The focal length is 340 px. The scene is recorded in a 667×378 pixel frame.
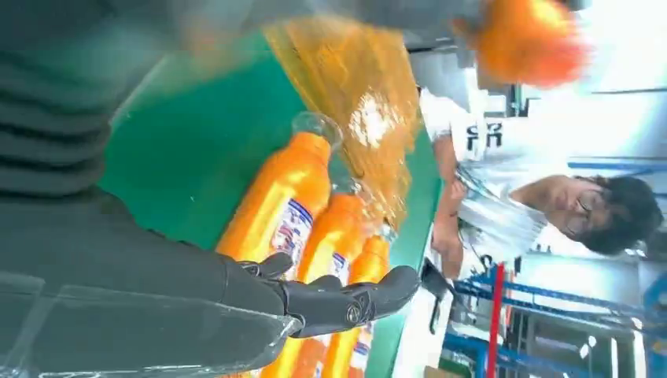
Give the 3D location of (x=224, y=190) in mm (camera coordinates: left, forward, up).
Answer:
(103, 319, 1)

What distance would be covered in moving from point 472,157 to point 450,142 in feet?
0.28

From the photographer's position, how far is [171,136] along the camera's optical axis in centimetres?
26.8

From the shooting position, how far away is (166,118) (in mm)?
263

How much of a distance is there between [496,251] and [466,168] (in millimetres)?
301

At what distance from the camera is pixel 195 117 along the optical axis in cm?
28.6

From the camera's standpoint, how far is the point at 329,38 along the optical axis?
0.45 meters

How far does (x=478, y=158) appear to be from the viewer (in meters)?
1.06

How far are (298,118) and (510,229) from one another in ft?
3.17

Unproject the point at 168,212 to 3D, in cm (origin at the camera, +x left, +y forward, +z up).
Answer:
(13.2, 27.1, -1.7)

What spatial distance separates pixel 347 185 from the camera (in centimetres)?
47.9

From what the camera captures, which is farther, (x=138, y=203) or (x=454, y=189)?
(x=454, y=189)

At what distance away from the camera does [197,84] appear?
0.935 ft

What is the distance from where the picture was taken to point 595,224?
87.8 centimetres

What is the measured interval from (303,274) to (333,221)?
0.08 meters

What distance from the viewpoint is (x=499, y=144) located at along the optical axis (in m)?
1.02

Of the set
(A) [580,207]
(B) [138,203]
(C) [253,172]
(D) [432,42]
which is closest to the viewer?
(B) [138,203]

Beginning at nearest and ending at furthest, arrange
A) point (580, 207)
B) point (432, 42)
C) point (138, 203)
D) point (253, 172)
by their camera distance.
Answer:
1. point (138, 203)
2. point (253, 172)
3. point (580, 207)
4. point (432, 42)

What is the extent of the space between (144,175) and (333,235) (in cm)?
22.3

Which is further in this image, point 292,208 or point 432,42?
point 432,42

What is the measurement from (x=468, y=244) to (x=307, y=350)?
3.144ft

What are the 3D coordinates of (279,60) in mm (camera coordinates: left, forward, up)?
(59, 369, 143)

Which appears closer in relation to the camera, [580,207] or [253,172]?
[253,172]
